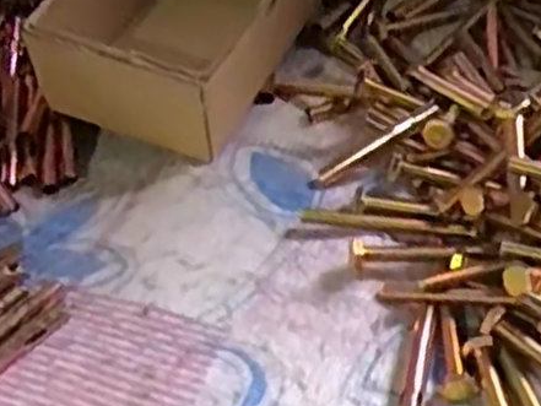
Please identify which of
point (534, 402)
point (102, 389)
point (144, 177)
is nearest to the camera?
point (534, 402)

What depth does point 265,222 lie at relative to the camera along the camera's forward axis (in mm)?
523

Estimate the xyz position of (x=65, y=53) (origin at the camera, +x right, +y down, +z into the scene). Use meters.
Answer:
(-0.131, -0.096, 0.557)

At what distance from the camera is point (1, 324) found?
18.65 inches

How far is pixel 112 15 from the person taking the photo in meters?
0.613

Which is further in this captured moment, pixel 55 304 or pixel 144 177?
pixel 144 177

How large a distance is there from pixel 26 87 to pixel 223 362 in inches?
10.41

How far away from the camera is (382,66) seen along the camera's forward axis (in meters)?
0.588

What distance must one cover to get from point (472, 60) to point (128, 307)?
286 mm

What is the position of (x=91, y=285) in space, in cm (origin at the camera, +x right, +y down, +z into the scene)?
(-10.3, 4.7, 50.3)

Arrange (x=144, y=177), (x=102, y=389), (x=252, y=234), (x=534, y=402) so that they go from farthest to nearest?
(x=144, y=177) > (x=252, y=234) > (x=102, y=389) > (x=534, y=402)

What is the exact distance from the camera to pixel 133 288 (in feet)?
1.620

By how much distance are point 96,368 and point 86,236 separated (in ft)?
0.340

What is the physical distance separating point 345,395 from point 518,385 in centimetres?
8.5

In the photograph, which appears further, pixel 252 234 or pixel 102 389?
pixel 252 234

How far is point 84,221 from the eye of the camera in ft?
1.793

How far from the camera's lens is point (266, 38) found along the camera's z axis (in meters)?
0.581

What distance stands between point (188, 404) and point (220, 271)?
0.085m

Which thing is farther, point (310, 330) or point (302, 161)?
point (302, 161)

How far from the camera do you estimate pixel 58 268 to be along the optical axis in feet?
1.677

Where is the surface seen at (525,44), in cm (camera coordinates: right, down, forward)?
(18.6, -11.5, 62.3)

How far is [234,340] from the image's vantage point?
1.524 ft

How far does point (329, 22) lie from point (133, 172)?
0.193 m
